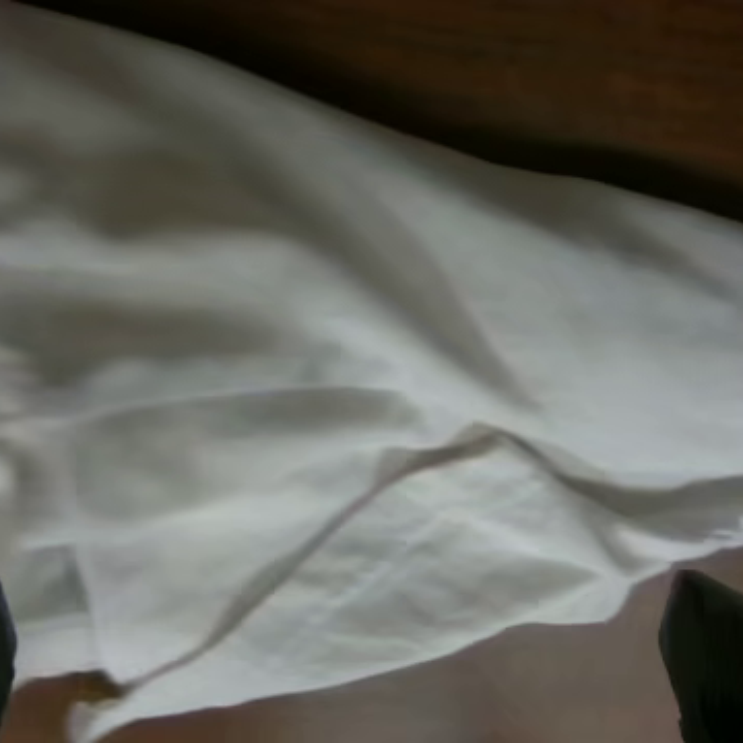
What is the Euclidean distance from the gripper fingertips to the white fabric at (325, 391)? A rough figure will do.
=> About 0.07m.
